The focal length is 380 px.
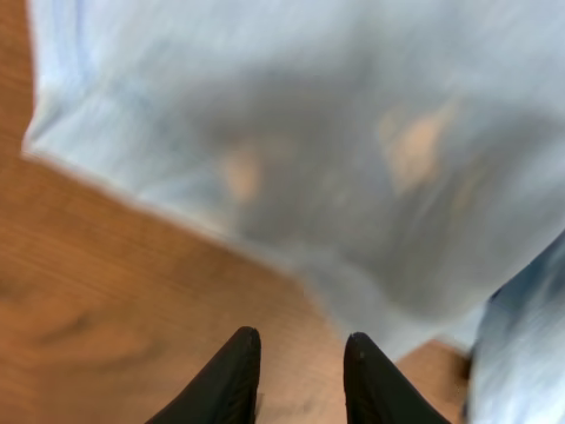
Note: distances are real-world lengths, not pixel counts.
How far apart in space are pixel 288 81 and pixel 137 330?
0.361 feet

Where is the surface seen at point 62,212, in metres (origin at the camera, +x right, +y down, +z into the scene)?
(-0.083, 0.000, 0.149)

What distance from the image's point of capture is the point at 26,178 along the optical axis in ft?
0.491

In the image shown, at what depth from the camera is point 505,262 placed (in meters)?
0.122

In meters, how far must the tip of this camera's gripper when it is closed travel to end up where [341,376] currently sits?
0.057

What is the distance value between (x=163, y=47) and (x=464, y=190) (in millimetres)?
111

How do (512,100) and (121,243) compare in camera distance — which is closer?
(512,100)

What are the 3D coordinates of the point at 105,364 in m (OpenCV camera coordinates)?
(-0.071, 0.062, 0.158)

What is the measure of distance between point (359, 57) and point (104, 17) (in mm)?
88

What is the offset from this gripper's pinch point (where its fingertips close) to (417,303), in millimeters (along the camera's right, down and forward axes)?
(42, -3, 34)

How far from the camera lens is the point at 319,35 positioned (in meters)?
0.122

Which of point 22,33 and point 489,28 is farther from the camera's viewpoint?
point 22,33

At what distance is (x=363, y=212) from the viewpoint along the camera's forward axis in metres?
0.127

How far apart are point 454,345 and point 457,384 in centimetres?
1.7

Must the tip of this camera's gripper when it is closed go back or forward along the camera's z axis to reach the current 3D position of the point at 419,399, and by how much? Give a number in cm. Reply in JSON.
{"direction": "back", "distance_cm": 3.5}

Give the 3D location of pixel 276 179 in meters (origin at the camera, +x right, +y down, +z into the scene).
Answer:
(-0.002, -0.011, 0.131)

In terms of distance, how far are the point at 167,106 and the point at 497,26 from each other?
0.110 m

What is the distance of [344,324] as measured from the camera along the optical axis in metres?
0.136

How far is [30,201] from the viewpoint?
0.496ft

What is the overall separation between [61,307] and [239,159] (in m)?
0.095

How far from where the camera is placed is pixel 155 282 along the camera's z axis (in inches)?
5.82

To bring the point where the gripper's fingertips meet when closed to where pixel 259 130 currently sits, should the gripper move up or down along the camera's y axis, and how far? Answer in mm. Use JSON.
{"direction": "up", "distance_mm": 61}

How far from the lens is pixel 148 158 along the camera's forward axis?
13.8 centimetres

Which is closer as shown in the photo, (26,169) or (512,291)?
(512,291)

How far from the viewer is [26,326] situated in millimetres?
161
